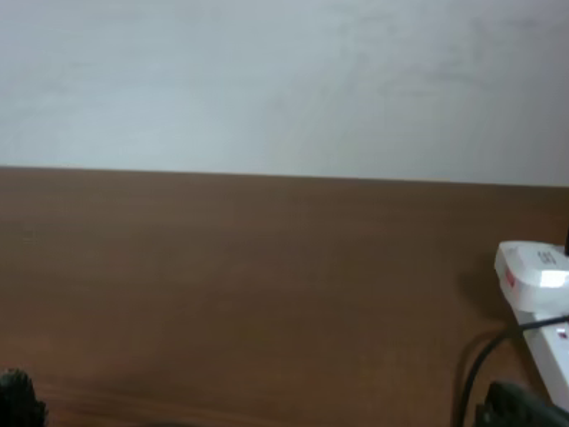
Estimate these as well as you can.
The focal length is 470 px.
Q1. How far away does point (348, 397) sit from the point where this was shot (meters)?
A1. Around 0.305 m

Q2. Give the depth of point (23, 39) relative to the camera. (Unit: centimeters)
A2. Around 59.5 cm

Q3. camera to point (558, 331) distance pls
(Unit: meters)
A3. Around 0.326 m

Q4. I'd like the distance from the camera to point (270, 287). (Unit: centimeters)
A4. Around 41.3 cm

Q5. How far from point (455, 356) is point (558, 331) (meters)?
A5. Around 0.070 m

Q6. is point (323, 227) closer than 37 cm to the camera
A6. No

